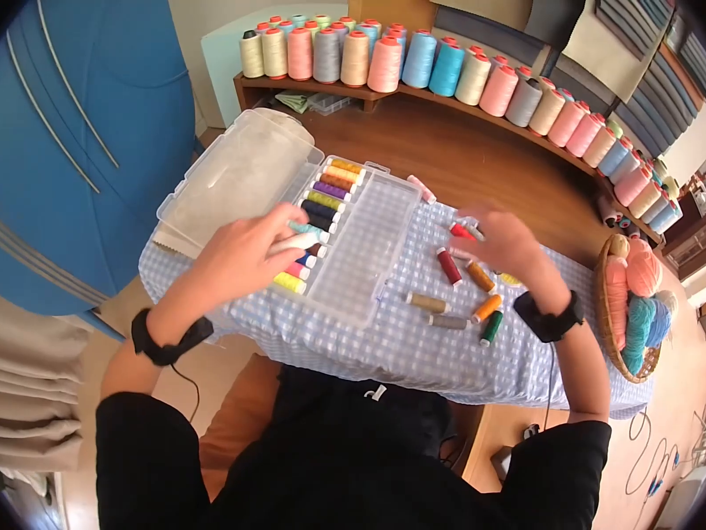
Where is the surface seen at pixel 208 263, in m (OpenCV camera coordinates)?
(-0.124, -0.002, 0.211)

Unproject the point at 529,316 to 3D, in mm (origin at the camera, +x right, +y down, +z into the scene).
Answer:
(216, 63, 276)

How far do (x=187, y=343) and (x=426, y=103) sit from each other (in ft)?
2.380

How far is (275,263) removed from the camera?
24.9cm

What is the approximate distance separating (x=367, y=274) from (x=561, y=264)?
1.262 feet

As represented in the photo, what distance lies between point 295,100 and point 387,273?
0.454 metres

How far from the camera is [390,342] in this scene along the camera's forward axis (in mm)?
342

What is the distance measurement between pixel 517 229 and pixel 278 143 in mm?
365

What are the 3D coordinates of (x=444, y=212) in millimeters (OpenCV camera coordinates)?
(155, -89, 433)

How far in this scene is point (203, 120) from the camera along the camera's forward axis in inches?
63.33

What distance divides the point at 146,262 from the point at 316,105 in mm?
475

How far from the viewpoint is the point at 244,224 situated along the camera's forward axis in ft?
0.745

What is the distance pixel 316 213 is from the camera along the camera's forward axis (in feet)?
1.173

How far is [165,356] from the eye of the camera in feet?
0.769

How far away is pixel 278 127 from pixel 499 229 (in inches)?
14.57

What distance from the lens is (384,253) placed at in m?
0.395

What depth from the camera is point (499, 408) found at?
1.595 ft

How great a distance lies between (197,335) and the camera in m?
0.254
